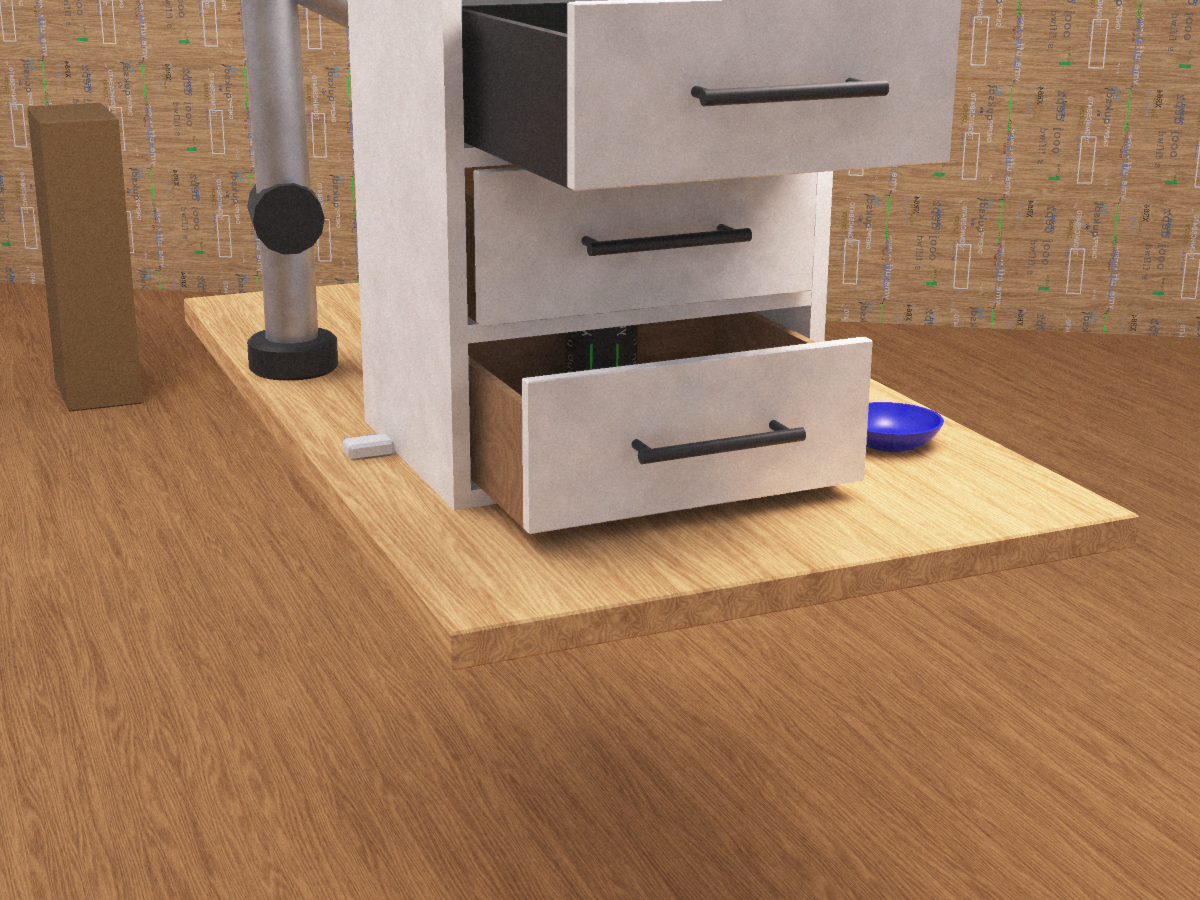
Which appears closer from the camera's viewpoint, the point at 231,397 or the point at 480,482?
the point at 480,482

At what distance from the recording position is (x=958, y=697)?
8.112 ft

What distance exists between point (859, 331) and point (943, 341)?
215mm

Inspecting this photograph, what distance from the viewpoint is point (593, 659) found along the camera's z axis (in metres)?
2.580

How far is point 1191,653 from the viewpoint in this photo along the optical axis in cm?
261.3

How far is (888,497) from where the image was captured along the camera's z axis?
1455mm

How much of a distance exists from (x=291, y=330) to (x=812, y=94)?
757mm

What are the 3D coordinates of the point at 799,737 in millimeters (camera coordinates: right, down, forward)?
(274, 394, 2358)

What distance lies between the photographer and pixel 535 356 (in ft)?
5.157

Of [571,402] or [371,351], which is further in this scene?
[371,351]

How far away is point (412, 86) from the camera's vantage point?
4.514 ft

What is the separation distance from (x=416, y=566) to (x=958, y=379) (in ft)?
9.283

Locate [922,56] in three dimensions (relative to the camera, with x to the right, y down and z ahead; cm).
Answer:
(23.2, -28.4, 123.9)

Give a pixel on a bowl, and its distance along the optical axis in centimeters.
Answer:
(900, 426), 160.9 centimeters

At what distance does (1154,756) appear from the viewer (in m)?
2.315

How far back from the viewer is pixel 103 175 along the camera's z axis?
3562 mm

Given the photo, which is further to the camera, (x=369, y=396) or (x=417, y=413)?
(x=369, y=396)

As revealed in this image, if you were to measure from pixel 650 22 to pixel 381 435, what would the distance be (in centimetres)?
54.2
